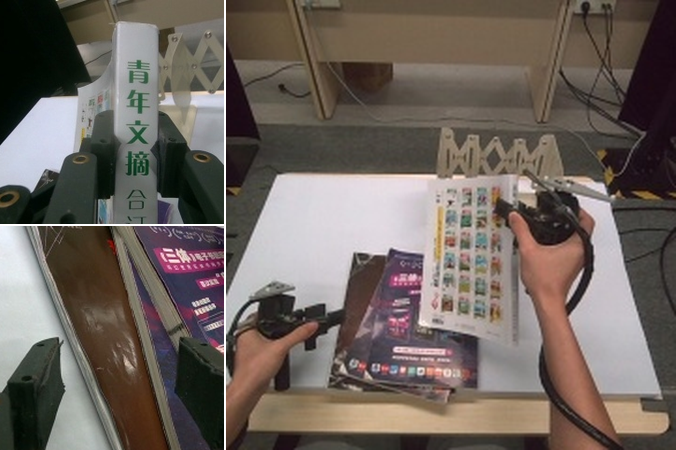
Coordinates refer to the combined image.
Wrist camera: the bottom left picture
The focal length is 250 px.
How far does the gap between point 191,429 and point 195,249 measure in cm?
17.3

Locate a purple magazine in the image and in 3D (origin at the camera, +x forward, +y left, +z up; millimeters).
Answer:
(212, 308), at (202, -80, 23)

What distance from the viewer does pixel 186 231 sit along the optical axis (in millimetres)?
254

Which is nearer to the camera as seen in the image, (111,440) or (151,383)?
(111,440)

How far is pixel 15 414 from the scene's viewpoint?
0.223 ft

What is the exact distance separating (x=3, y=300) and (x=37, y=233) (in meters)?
0.058

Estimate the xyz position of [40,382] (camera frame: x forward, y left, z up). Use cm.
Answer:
(7.2, 2.1, -1.3)

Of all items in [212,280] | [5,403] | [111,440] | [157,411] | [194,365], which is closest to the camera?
[5,403]

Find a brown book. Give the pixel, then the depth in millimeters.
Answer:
(97, 325), 160 millimeters

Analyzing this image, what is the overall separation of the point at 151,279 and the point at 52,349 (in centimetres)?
11.6

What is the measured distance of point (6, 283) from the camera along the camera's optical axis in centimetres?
15.0

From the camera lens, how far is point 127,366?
0.507ft

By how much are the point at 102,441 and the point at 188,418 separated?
0.053m

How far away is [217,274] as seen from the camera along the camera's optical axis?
236 mm

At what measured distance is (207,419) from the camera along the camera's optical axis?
0.270 feet

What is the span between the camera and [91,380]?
0.135 metres

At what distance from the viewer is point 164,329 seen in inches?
6.91

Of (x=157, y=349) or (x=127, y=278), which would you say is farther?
(x=127, y=278)

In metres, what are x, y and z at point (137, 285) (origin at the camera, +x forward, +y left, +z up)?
(0.186, -0.019, 0.039)
